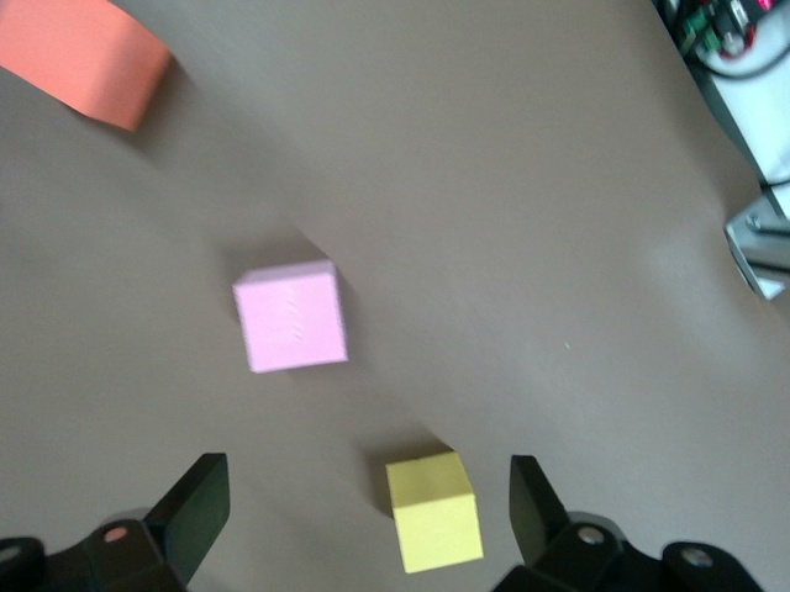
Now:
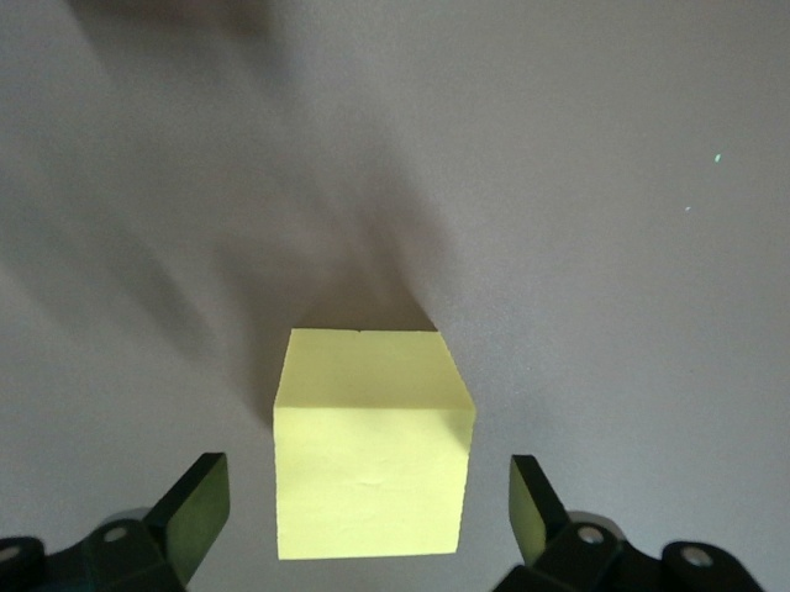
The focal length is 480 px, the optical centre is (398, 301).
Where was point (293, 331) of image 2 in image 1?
[386, 466]
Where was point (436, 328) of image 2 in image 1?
[453, 449]
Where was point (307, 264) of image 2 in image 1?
[387, 434]
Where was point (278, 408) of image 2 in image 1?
[394, 509]
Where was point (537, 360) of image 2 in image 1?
[508, 451]
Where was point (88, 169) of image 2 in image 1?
[288, 419]
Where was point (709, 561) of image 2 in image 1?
on the gripper
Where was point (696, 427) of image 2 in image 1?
[606, 465]
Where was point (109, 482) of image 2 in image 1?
[311, 557]
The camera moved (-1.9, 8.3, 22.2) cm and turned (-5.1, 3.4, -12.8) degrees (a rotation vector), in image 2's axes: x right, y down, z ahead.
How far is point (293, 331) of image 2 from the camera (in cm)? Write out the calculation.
In image 1: (386, 466)
Lens distortion: small
With the camera's turn undone = (386, 466) rotated by (5.1, -3.4, 12.8) degrees = (327, 411)
Shift in y = 411 - 331 = 80 px
Pixels from centre = 411 - 301 = 110 px
Depth = (focal length * move down - pixels from centre * move ahead) / shift = (480 * 8.3 - 110 * 22.2) / 80 = (3984 - 2442) / 80 = 1542 / 80 = 19.3 cm
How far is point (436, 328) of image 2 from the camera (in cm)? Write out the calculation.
In image 1: (453, 449)
Lens distortion: small
With the camera's turn undone = (453, 449) rotated by (5.1, -3.4, 12.8) degrees = (395, 408)
Shift in y = 408 - 328 = 80 px
Pixels from centre = 408 - 301 = 107 px
Depth = (focal length * move down - pixels from centre * move ahead) / shift = (480 * 8.3 - 107 * 22.2) / 80 = (3984 - 2375.4) / 80 = 1608.6 / 80 = 20.1 cm
